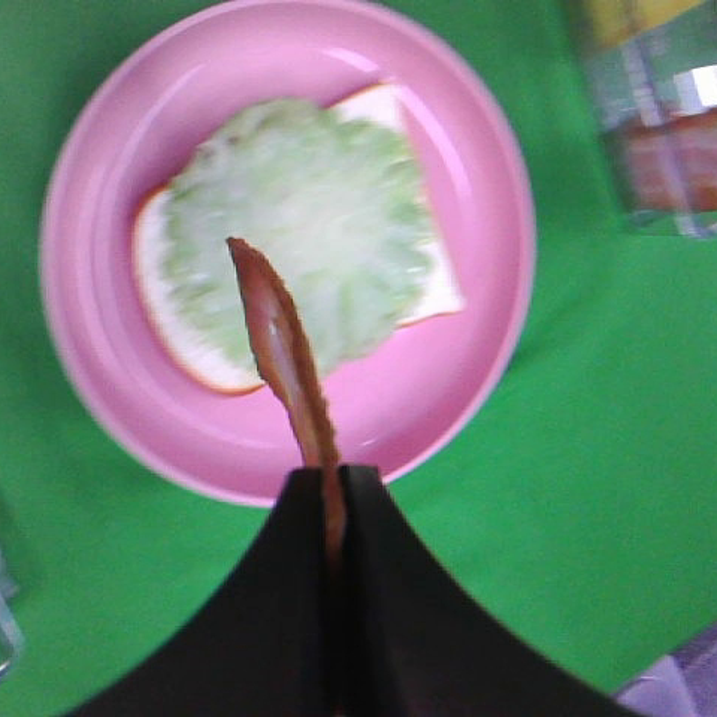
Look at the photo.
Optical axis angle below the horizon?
69 deg.
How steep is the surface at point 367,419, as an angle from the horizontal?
19 deg.
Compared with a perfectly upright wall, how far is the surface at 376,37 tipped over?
27 deg.
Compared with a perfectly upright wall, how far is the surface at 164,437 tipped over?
33 deg.
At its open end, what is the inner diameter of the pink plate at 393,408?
20.1cm.
